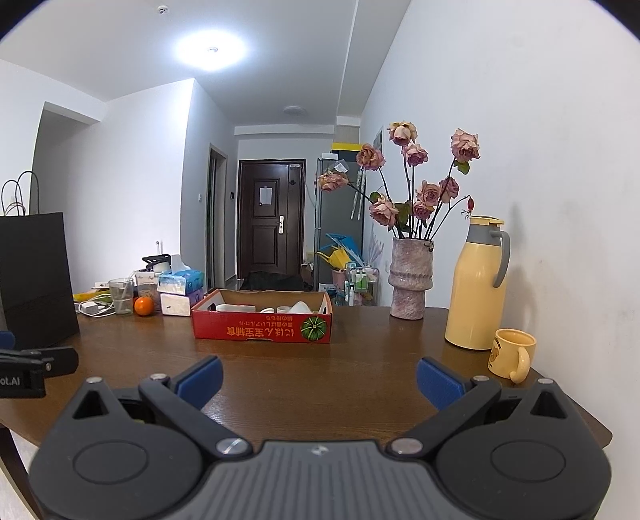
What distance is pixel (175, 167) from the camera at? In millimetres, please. 2718
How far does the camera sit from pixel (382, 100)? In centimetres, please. 230.1
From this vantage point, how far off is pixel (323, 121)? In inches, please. 168.2
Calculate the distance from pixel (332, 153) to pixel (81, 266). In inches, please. 135.2
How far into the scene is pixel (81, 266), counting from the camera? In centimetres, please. 285.7
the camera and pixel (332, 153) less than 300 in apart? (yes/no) Yes.
